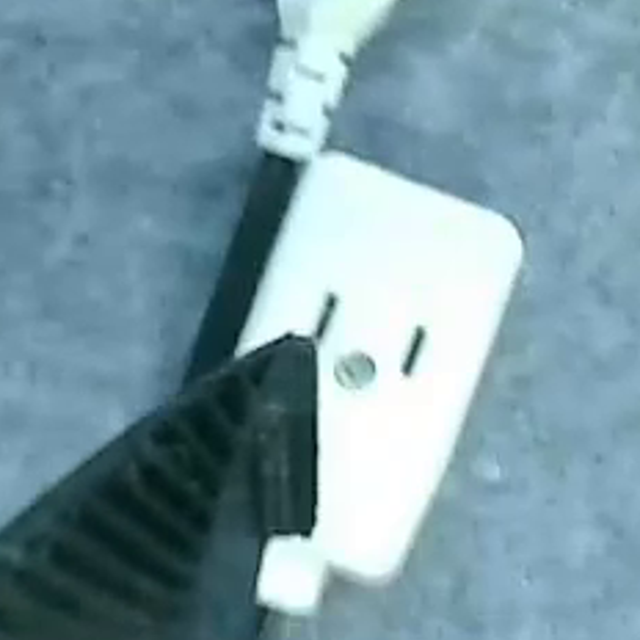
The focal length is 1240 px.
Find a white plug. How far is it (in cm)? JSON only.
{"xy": [393, 268], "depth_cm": 15.7}
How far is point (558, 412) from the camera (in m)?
0.177
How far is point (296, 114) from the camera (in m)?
0.164
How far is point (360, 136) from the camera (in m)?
0.177
